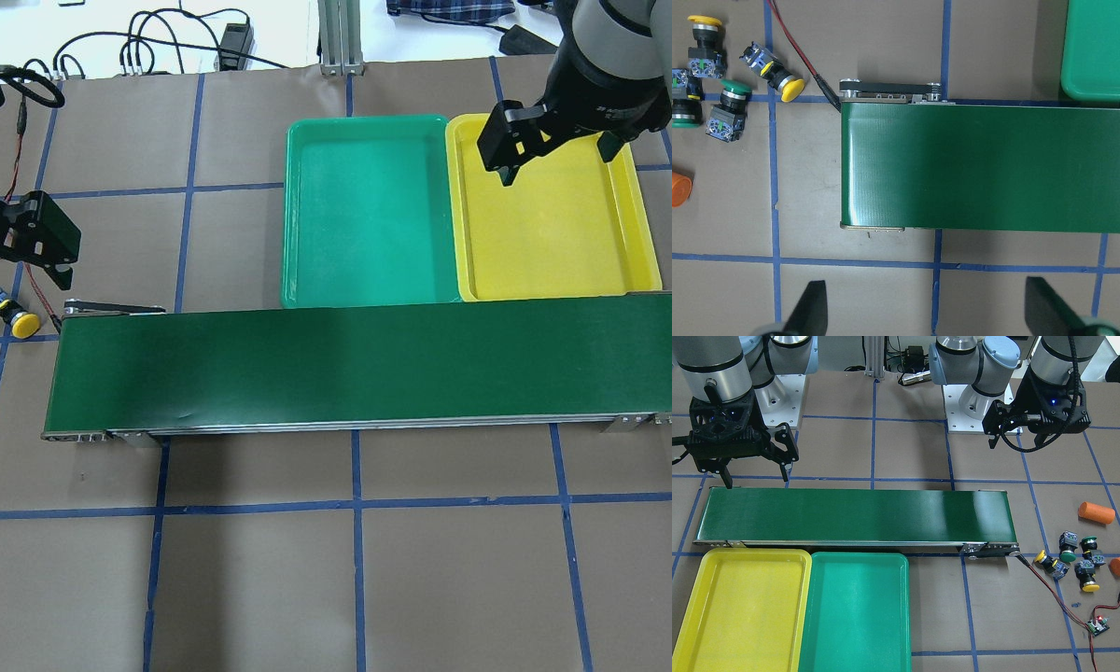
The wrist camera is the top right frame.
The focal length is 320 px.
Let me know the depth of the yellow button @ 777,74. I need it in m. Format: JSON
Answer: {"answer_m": 0.415}
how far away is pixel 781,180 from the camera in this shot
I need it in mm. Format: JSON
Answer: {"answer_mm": 467}
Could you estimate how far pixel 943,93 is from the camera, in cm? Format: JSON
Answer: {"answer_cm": 44.1}
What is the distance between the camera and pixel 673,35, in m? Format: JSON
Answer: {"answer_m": 0.445}
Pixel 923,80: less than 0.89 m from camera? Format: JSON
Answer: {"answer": true}
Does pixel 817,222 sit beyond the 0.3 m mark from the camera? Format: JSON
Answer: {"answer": true}
